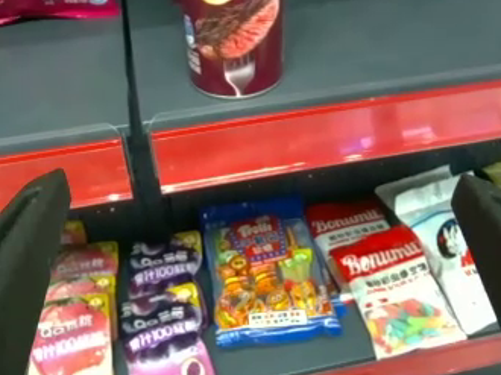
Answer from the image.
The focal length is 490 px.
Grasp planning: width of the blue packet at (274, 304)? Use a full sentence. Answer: The real-world width of the blue packet at (274, 304) is close to 15.4 centimetres.
